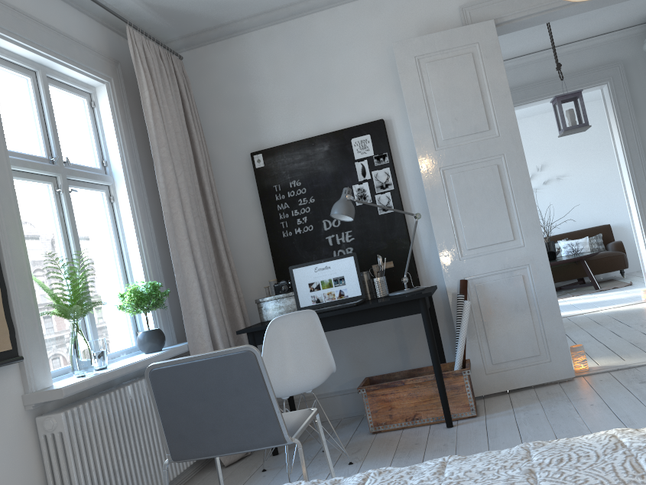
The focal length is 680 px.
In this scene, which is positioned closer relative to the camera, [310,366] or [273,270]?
[310,366]

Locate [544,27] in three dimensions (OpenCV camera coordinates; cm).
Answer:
(208, -202, 636)

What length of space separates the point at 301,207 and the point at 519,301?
1.55 meters

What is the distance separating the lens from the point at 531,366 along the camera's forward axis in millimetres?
4254

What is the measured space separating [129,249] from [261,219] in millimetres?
1061

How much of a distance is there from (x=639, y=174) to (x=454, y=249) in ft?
12.2

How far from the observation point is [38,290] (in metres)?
3.18

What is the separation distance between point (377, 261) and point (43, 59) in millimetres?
2328

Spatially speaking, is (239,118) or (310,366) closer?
(310,366)

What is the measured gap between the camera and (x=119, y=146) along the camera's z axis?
13.2 ft

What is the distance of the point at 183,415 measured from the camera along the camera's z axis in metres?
2.34

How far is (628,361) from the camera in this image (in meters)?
4.41

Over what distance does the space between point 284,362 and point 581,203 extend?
8.82m

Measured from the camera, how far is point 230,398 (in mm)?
2300

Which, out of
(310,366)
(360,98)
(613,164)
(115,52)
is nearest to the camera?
(310,366)

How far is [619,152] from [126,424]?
6008 millimetres

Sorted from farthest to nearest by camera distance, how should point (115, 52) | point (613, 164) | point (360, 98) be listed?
point (613, 164), point (360, 98), point (115, 52)

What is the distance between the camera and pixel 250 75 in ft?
15.6

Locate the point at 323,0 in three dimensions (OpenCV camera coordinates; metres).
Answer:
(0.01, -1.63, 4.58)

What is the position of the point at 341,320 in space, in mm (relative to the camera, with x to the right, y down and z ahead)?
(105, 450, 3891)

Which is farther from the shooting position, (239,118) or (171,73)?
(239,118)

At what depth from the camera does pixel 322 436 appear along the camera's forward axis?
8.85ft

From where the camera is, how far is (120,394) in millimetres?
3188
